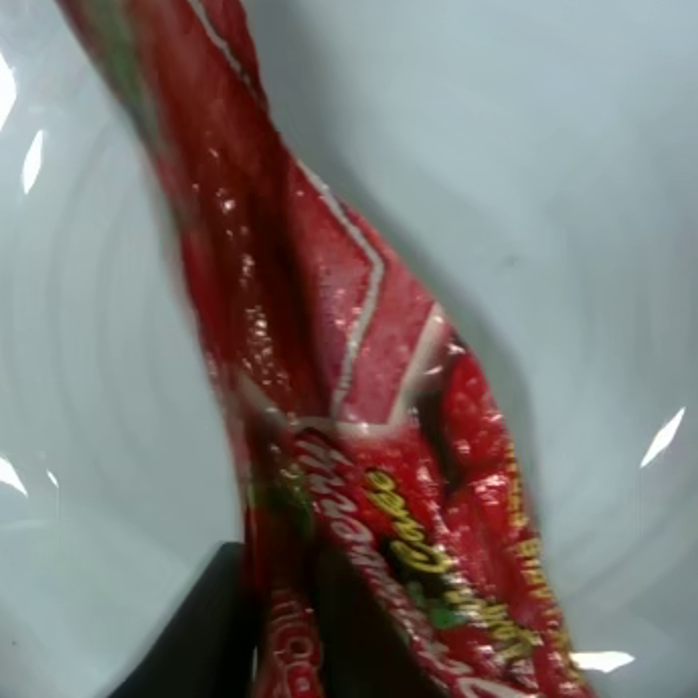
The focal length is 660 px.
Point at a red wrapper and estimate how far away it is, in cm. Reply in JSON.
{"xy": [361, 411], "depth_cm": 8.9}
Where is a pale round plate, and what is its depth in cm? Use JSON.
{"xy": [626, 142], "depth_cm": 8.4}
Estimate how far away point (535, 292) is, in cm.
9.0
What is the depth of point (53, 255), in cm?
9.3
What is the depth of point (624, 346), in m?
0.091
